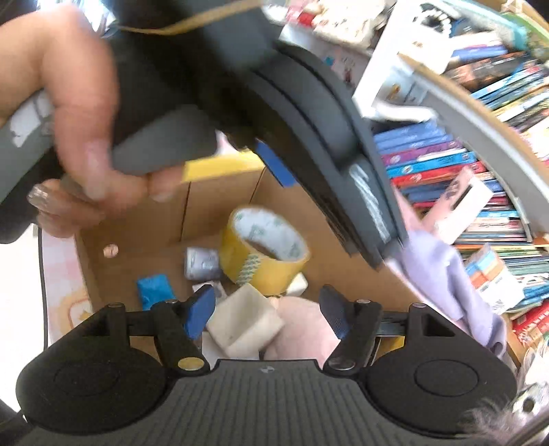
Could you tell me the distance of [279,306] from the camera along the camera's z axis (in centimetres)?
21.8

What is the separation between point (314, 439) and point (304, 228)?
0.785 ft

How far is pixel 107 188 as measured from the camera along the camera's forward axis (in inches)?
3.23

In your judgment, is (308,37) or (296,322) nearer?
(296,322)

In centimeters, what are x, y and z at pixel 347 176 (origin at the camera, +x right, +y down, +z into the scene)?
(2.5, -1.5, 7.3)

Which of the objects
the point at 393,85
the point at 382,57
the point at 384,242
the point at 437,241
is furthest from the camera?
the point at 393,85

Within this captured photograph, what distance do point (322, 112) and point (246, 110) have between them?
2.6cm

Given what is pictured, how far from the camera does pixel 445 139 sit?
0.439 m

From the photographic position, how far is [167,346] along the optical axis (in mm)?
61

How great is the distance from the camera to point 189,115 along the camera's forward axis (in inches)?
3.42

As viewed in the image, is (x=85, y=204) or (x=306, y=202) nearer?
(x=85, y=204)

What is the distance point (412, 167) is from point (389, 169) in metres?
0.061

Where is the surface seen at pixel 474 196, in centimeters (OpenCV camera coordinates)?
(38.1, -5.8, 35.0)

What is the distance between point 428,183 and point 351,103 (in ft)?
1.809

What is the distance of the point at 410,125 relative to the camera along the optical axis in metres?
0.499

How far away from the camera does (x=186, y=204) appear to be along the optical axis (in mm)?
256

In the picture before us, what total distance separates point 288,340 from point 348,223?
132 millimetres

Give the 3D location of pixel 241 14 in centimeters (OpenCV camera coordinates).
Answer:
(-0.7, -6.1, 5.4)

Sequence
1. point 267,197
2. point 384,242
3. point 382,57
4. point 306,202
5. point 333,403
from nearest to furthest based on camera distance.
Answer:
point 333,403, point 384,242, point 306,202, point 267,197, point 382,57

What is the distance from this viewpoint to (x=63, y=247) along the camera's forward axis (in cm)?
22.8

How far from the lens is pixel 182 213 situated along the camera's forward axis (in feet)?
0.854

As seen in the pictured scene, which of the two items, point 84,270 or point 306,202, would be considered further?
point 306,202
